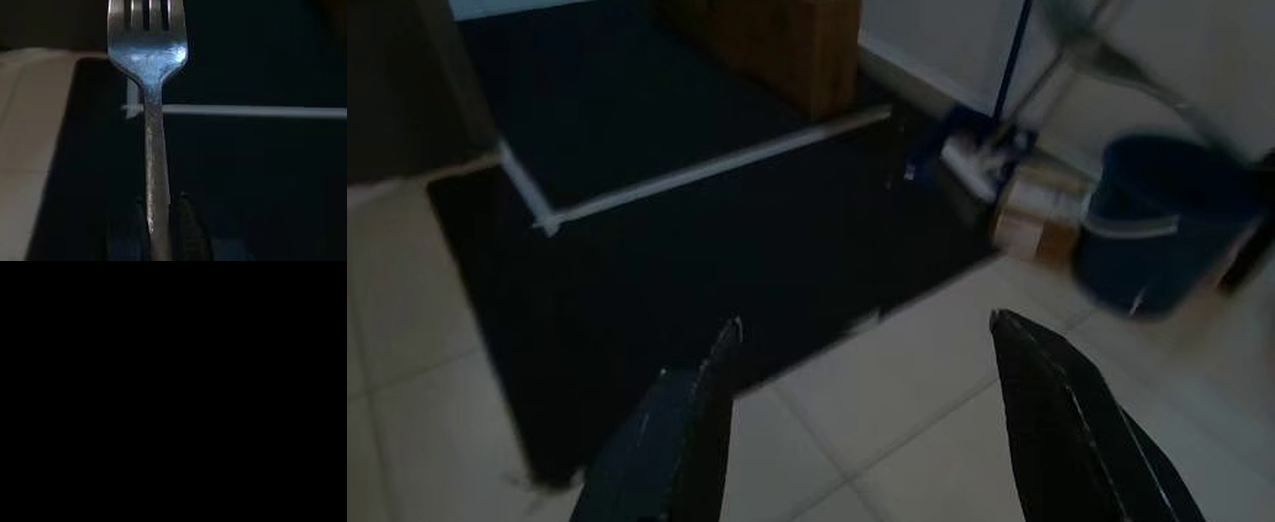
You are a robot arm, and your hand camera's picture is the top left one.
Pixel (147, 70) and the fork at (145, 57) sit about 0.4 cm from each other.
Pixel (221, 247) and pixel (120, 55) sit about 7.0 cm from each other.
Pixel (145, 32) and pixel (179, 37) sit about 0.9 cm from each other.
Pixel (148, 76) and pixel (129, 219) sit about 4.7 cm from each other.
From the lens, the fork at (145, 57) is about 12.8 cm away.
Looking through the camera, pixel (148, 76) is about 12.5 cm away.
